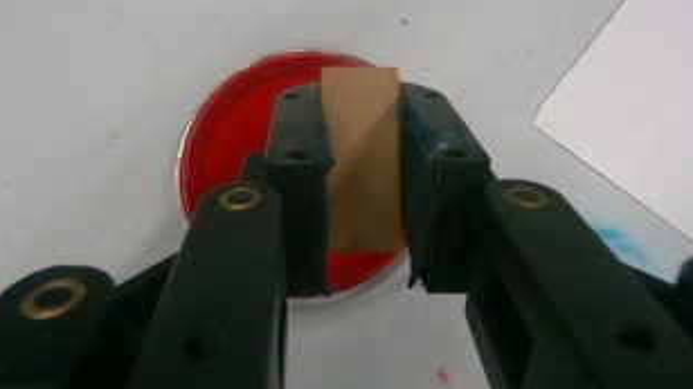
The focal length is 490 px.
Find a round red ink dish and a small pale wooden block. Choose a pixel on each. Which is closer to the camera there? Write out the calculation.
Round red ink dish: at (226, 133), depth ≈ 15.2 cm
Small pale wooden block: at (358, 88), depth ≈ 10.2 cm
Comparison: 10.2 < 15.2
Answer: small pale wooden block
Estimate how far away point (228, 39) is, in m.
0.174
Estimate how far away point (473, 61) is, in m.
0.168
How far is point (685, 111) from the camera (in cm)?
15.9
